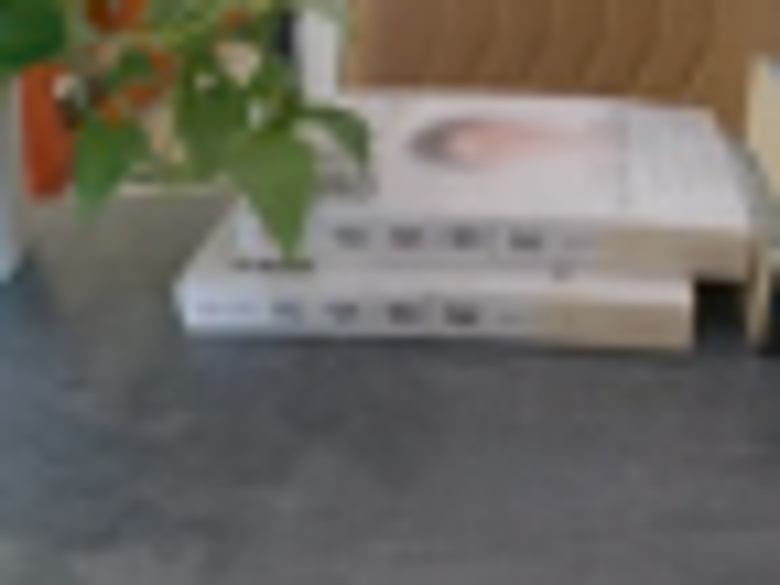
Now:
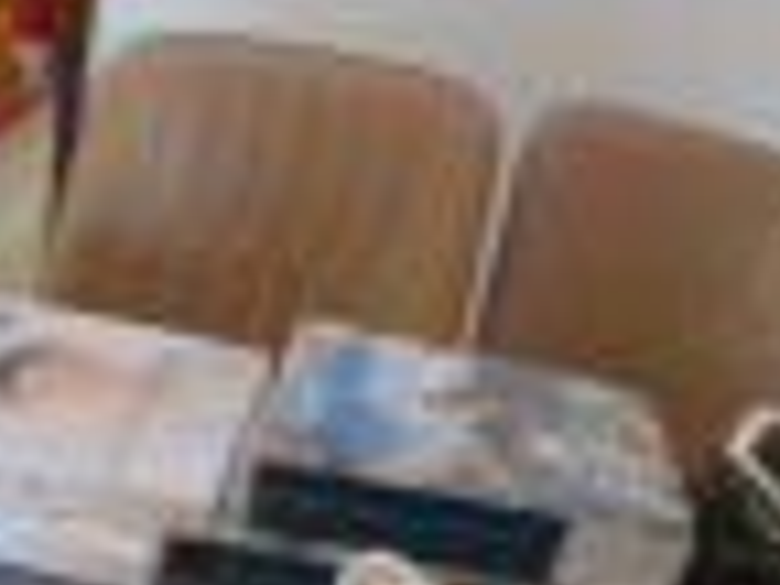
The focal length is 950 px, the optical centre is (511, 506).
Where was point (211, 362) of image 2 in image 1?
[659, 120]
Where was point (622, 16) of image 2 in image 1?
out of view
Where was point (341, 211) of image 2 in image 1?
[653, 22]
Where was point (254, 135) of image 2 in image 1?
out of view
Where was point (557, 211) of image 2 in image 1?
out of view
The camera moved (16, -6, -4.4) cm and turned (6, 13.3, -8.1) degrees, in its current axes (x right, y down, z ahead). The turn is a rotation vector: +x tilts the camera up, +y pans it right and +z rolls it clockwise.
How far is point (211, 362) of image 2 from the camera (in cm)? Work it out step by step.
Match in image 1: (659, 120)
Lens distortion: too large to triangulate
Depth by eye ≈ 51.3 cm
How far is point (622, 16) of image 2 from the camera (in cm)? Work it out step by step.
Match in image 1: out of view, so can't triangulate
Depth by eye ≈ 127.2 cm
